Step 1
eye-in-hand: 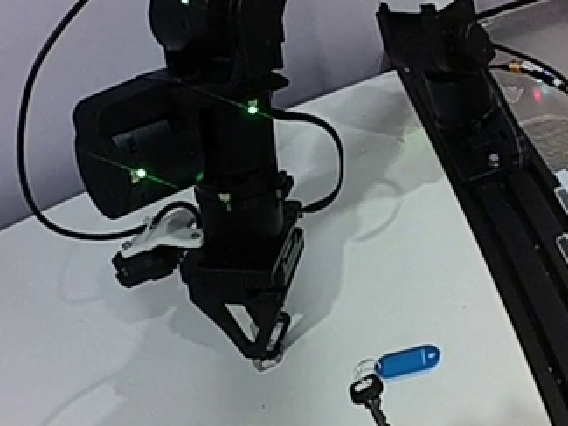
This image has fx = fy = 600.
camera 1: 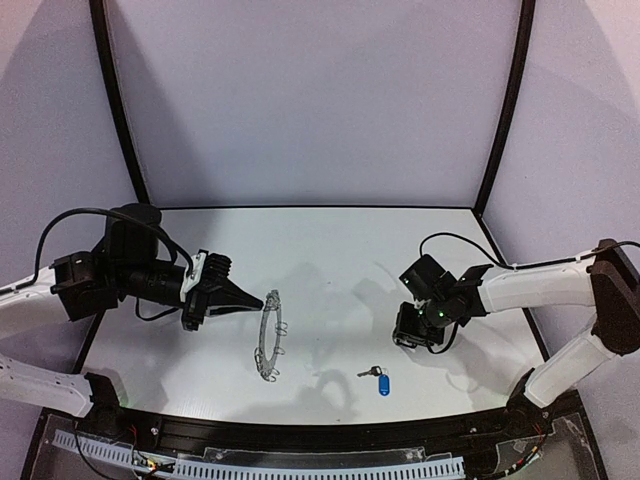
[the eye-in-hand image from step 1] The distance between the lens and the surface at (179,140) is 0.339 meters.
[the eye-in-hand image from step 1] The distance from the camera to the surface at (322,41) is 0.743 meters.
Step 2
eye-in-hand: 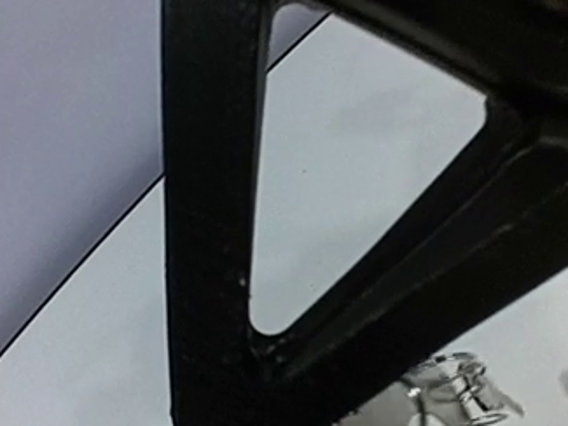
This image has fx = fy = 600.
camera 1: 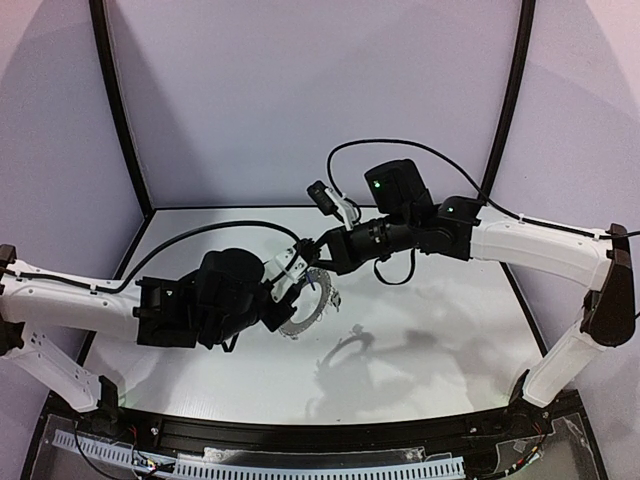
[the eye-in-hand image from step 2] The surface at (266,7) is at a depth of 0.054 meters.
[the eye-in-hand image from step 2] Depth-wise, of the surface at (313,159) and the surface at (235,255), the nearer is the surface at (235,255).
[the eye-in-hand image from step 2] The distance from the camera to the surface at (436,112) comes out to 0.496 meters.
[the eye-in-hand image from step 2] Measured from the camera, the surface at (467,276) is 0.067 meters away.
